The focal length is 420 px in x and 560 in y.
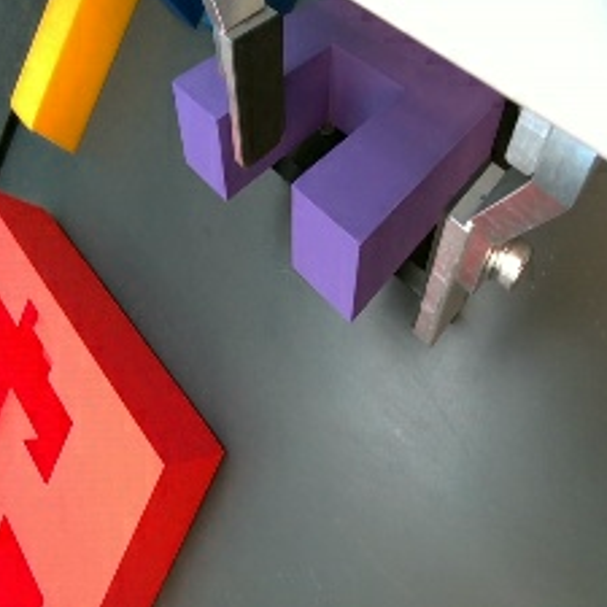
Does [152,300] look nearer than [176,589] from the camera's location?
No

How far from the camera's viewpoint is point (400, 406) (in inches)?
8.34

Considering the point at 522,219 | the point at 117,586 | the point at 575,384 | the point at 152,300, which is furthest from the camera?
the point at 152,300

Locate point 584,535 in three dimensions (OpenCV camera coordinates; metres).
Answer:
(0.118, 0.073, 0.173)

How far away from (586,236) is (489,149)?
0.05 metres

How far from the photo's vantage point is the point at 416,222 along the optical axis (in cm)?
15.8

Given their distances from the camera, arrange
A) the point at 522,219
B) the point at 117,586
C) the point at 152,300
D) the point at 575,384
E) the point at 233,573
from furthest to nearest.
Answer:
the point at 152,300 → the point at 233,573 → the point at 117,586 → the point at 575,384 → the point at 522,219

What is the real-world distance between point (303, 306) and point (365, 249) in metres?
0.11

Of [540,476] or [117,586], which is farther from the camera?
[117,586]

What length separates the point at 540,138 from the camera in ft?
0.30

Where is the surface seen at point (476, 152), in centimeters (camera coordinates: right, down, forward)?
(7.2, -4.7, 17.5)

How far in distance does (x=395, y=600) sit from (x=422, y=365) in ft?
0.28

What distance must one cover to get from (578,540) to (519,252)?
12.6 centimetres

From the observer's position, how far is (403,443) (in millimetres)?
209

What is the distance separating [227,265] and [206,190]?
44mm

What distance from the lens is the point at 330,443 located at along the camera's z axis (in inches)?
8.91

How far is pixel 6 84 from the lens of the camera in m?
0.38

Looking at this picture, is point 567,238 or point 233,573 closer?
point 567,238

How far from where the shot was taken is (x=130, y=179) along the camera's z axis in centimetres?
31.4

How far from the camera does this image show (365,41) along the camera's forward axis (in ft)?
0.62

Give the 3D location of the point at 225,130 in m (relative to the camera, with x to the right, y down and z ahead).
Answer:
(-0.031, -0.051, 0.166)

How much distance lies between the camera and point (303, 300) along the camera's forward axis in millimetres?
242

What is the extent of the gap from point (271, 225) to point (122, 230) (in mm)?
127
